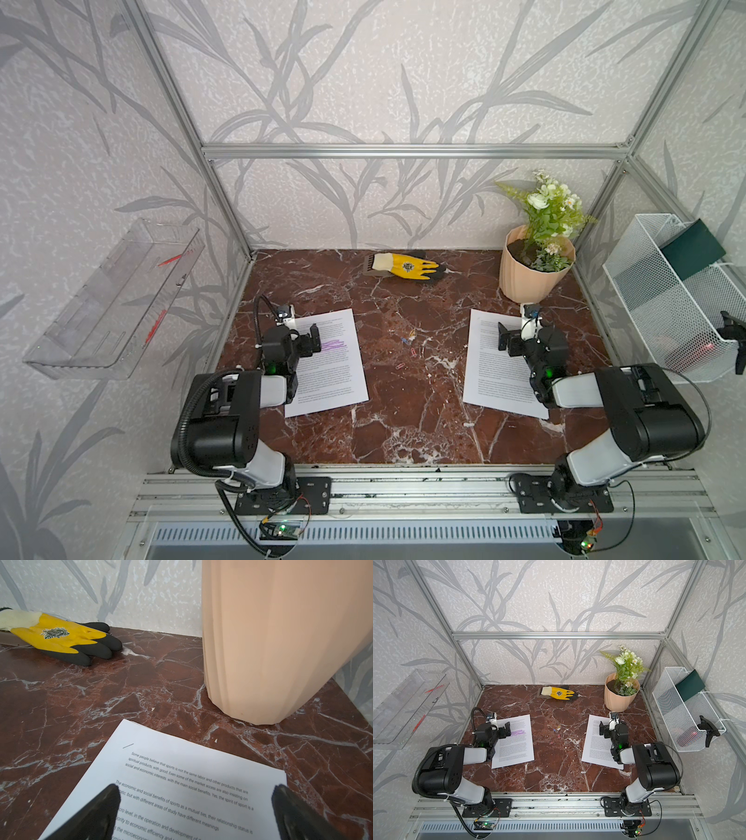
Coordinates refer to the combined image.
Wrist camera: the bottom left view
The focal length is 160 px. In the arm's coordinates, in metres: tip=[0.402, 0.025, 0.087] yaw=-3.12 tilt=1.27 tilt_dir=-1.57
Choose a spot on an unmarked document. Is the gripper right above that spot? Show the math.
Unmarked document: pixel (189, 754)
Spot straight below the gripper: (191, 821)
Gap right in the picture ~ -0.004 m
Gap up in the picture ~ 0.064 m
Picture right, in the arm's axes = (cos(yaw), sin(yaw)) = (cos(-3.12), sin(-3.12)) = (-1.000, -0.022)
Picture up, in the arm's axes = (-sin(yaw), cos(yaw)) = (0.022, -1.000)
Move = gap right * picture right + gap up * picture up = -0.004 * (-1.000, -0.022) + 0.064 * (0.022, -1.000) = (0.005, -0.064) m
New position = tip + move = (0.402, 0.025) + (0.005, -0.064) = (0.407, -0.039) m
Distance to move = sqrt(0.005**2 + (-0.064)**2) = 0.064 m
Lined up (within 0.02 m)? 0.064 >= 0.02, so no
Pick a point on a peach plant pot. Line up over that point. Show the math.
Peach plant pot: pixel (279, 644)
Spot straight below the gripper: (191, 821)
Gap right in the picture ~ 0.067 m
Gap up in the picture ~ 0.094 m
Picture right, in the arm's axes = (cos(yaw), sin(yaw)) = (cos(-3.12), sin(-3.12)) = (-1.000, -0.022)
Picture up, in the arm's axes = (-sin(yaw), cos(yaw)) = (0.022, -1.000)
Move = gap right * picture right + gap up * picture up = 0.067 * (-1.000, -0.022) + 0.094 * (0.022, -1.000) = (-0.065, -0.095) m
New position = tip + move = (0.402, 0.025) + (-0.065, -0.095) = (0.337, -0.070) m
Distance to move = sqrt((-0.065)**2 + (-0.095)**2) = 0.115 m
Lined up to begin with (within 0.02 m)? 0.115 >= 0.02, so no
